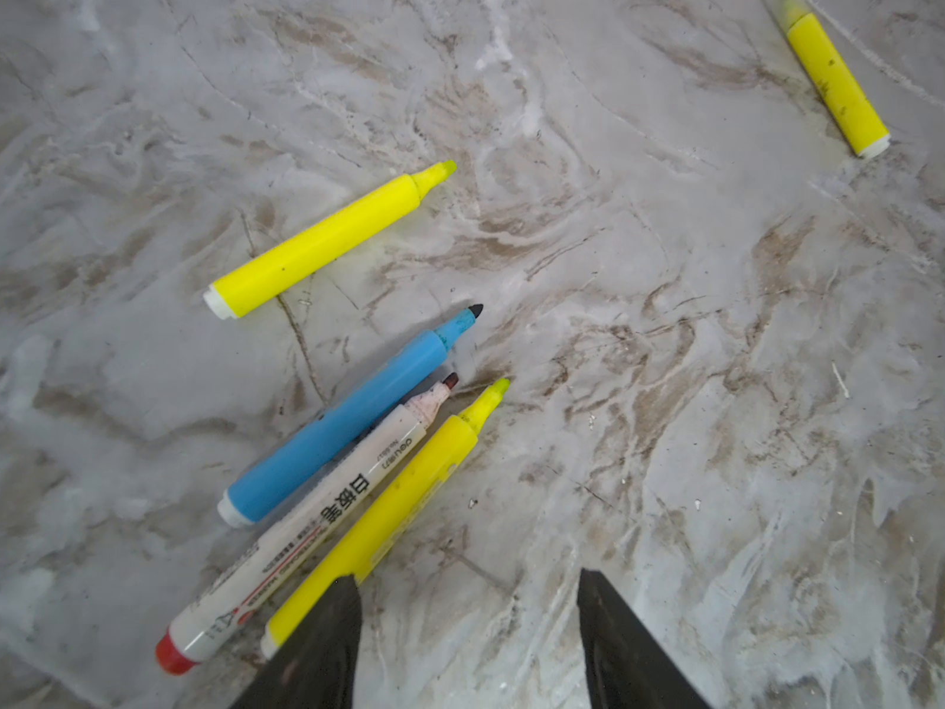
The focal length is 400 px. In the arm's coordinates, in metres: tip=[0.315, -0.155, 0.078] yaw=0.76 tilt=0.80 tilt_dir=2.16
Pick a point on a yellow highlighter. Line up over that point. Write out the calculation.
Yellow highlighter: at (392, 509)
Where the gripper would land: (440, 568)
Gap right in the picture: about -0.020 m
Gap up in the picture: about 0.020 m
Picture right, in the arm's axes = (cos(yaw), sin(yaw)) = (cos(0.76), sin(0.76)) = (0.725, 0.689)
Picture up, in the arm's axes = (-sin(yaw), cos(yaw)) = (-0.689, 0.725)
Move = gap right * picture right + gap up * picture up = -0.020 * (0.725, 0.689) + 0.020 * (-0.689, 0.725) = (-0.028, 0.001) m
Target = tip + move = (0.315, -0.155) + (-0.028, 0.001) = (0.287, -0.154) m
Length of the move = sqrt((-0.028)^2 + 0.001^2) = 0.028 m
Lined up already (within 0.02 m)? 0.028 >= 0.02, so no
